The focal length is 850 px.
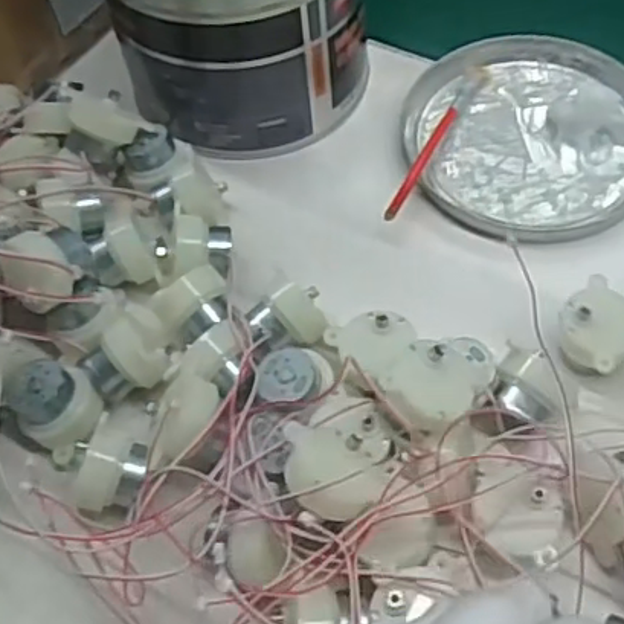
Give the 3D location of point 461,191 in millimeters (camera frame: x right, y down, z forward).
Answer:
(74, -60, 417)

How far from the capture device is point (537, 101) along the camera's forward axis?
0.45 meters

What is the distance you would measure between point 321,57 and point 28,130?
146 mm

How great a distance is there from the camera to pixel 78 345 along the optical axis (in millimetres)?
365

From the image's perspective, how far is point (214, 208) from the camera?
1.304 feet

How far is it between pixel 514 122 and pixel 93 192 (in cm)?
21.5

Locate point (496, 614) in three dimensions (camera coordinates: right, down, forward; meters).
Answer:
(0.056, 0.091, 0.261)

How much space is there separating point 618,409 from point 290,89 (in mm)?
212

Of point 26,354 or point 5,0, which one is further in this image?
point 5,0

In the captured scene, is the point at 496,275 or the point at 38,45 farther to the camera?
the point at 38,45

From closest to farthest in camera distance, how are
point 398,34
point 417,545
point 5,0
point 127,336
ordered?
point 417,545 < point 127,336 < point 5,0 < point 398,34

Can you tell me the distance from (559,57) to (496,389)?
0.712 feet

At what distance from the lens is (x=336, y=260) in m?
0.40

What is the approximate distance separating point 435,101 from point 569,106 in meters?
0.07

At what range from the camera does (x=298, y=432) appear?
30.5 cm

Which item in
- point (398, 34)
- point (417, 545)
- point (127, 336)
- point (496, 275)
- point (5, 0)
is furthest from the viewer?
point (398, 34)

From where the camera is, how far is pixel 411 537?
303mm

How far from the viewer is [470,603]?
0.873 ft

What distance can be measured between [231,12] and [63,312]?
0.15 metres

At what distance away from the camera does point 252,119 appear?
423mm

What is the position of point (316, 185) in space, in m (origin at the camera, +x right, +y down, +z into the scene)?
(0.002, -0.064, 0.428)

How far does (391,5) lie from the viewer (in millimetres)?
1123

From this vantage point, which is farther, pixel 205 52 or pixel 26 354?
pixel 205 52
